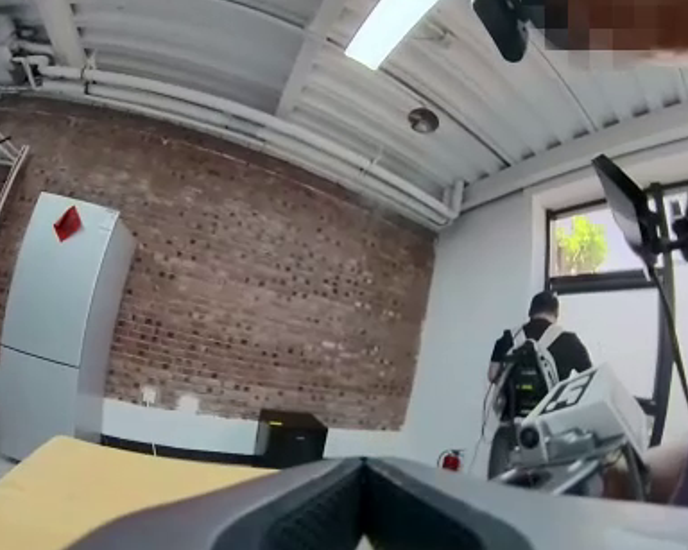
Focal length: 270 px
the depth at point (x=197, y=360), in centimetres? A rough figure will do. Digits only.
176
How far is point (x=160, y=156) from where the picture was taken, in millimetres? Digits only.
1845
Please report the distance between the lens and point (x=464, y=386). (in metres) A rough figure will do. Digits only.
1.93
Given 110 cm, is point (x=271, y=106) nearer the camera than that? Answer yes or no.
No.
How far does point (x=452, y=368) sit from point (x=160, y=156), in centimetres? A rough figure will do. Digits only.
293
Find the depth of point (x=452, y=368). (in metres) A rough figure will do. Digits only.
2.12
